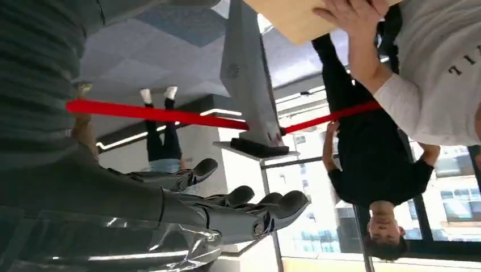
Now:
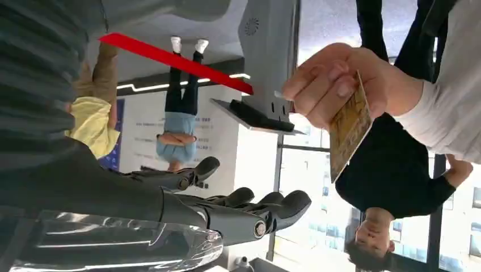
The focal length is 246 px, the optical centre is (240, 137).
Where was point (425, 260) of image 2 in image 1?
[421, 238]
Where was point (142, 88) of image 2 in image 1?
[111, 144]
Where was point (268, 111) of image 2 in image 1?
[267, 141]
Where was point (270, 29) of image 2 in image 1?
[249, 70]
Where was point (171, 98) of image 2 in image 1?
[152, 145]
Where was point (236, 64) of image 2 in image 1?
[205, 102]
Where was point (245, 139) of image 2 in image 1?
[231, 169]
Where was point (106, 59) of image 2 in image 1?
[82, 125]
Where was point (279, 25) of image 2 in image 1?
[254, 65]
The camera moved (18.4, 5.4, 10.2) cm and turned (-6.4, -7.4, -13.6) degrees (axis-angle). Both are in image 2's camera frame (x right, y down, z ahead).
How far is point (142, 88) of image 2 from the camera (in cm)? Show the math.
Match in image 1: (111, 144)
Lens distortion: small
Corrected for the turn = (111, 144) rotated by (6.4, 7.4, 13.6) degrees = (153, 92)
Parallax in x = 153 - 142 = 11 px
Pixels from centre = 153 - 240 = -87 px
Depth = (focal length * move right - pixels from centre * move ahead) / parallax = (246 * 18.4 - (-87) * 10.2) / 11 = (4526.4 - (-887.4)) / 11 = 5413.8 / 11 = 492.2 cm
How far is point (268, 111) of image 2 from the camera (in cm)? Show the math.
Match in image 1: (267, 141)
Lens distortion: small
Corrected for the turn = (267, 141) rotated by (6.4, 7.4, 13.6) degrees = (301, 124)
Parallax in x = 301 - 268 = 33 px
Pixels from centre = 301 - 240 = 61 px
Depth = (focal length * move right - pixels from centre * move ahead) / parallax = (246 * 18.4 - 61 * 10.2) / 33 = (4526.4 - 622.2) / 33 = 3904.2 / 33 = 118.3 cm
